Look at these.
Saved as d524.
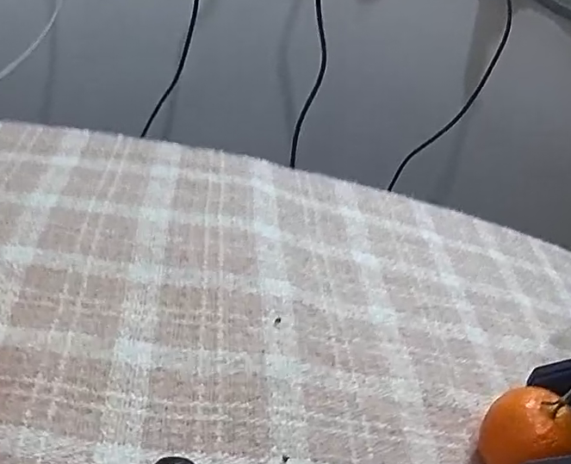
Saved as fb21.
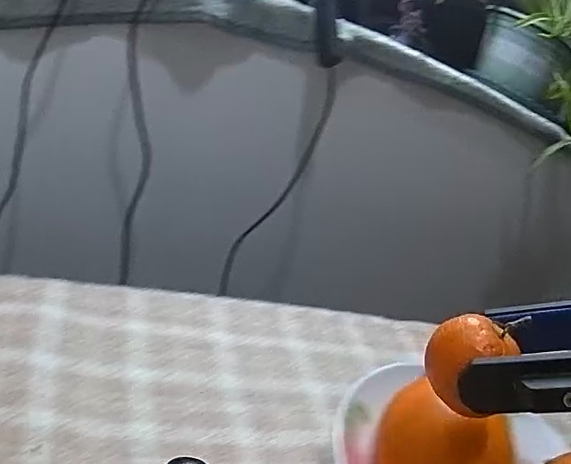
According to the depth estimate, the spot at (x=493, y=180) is 59.2cm from the camera.
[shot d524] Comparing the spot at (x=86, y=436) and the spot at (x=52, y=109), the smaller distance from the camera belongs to the spot at (x=86, y=436).
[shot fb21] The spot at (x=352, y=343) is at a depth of 34.8cm.
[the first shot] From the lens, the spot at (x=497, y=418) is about 16.0cm away.
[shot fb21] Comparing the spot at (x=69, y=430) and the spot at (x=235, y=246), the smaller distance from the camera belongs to the spot at (x=69, y=430).
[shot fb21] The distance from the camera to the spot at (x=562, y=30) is 55.5cm.
